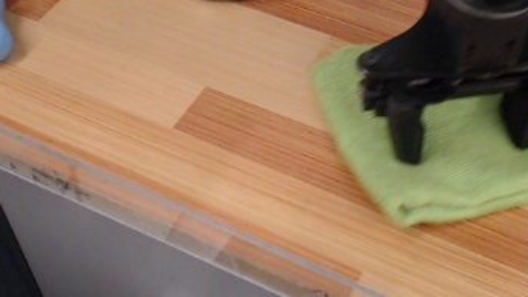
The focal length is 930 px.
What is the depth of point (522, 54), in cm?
38.6
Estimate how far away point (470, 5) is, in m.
0.34
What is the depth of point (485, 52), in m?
0.37
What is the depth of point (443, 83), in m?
0.40
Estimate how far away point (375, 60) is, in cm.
38.5
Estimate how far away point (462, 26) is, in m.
0.36
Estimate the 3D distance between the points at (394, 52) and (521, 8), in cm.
6.5
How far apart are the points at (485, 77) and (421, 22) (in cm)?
3.7
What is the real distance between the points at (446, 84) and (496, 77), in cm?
2.2
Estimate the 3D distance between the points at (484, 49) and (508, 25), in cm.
1.6
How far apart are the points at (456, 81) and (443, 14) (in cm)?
3.4
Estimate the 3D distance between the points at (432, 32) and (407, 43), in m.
0.01
